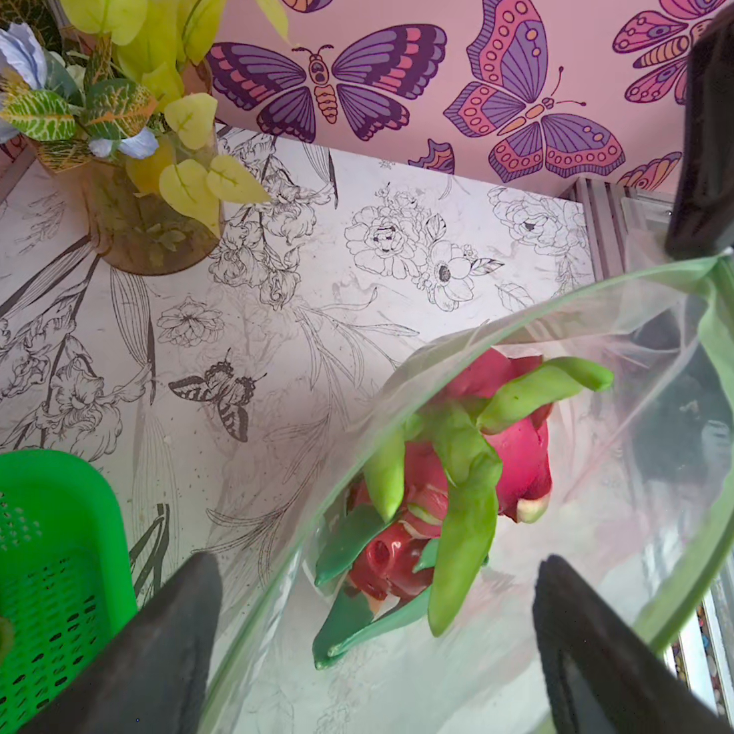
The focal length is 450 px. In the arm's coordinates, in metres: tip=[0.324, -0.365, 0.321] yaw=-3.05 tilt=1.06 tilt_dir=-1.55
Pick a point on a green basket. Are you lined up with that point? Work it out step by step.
Green basket: pixel (65, 522)
Spot straight below the gripper: (330, 628)
Error right in the image: about -0.197 m
Error up in the image: about 0.059 m
Image right, in the arm's axes = (cos(yaw), sin(yaw)) = (cos(-3.05), sin(-3.05)) = (-0.996, -0.091)
Image up, in the arm's axes = (-sin(yaw), cos(yaw)) = (0.091, -0.996)
Move = error right * image right + error up * image up = -0.197 * (-0.996, -0.091) + 0.059 * (0.091, -0.996) = (0.202, -0.041) m
Target = tip + move = (0.324, -0.365) + (0.202, -0.041) = (0.526, -0.406) m
Distance to move = sqrt(0.202^2 + (-0.041)^2) = 0.206 m
Lined up (within 0.02 m)? 0.206 >= 0.02, so no
